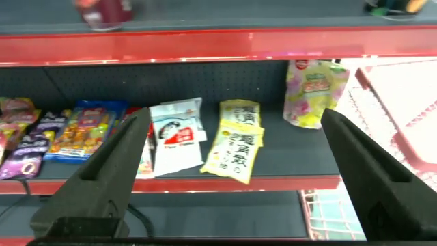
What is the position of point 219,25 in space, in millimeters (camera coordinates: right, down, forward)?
(4, -130, 295)

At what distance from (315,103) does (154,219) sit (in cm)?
75.3

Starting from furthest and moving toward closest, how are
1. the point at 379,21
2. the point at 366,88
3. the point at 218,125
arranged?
the point at 218,125, the point at 366,88, the point at 379,21

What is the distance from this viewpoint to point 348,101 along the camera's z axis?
65.9 cm

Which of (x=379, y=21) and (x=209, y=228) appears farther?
(x=209, y=228)

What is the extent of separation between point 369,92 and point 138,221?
0.91 m

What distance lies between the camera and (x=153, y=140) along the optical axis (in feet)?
2.16

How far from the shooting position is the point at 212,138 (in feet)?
2.25

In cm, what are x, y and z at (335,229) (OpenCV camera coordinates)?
(49.1, 44.3, 93.7)

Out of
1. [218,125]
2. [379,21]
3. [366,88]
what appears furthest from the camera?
[218,125]

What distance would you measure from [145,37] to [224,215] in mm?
803

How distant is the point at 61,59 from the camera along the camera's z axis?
1.020 ft

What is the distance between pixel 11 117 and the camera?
0.76 metres

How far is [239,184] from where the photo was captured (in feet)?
1.99

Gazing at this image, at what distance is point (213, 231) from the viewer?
88.4 centimetres

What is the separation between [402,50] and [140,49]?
0.35m

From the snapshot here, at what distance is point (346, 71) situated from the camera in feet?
2.03

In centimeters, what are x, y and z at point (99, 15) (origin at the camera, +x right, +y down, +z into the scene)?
(-14.6, -13.6, 28.0)

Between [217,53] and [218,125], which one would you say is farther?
[218,125]

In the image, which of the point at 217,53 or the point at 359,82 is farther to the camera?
the point at 359,82

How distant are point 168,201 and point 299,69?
735mm

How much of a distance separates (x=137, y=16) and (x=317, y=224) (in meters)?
1.01

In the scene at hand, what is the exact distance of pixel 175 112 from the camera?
69.5 centimetres
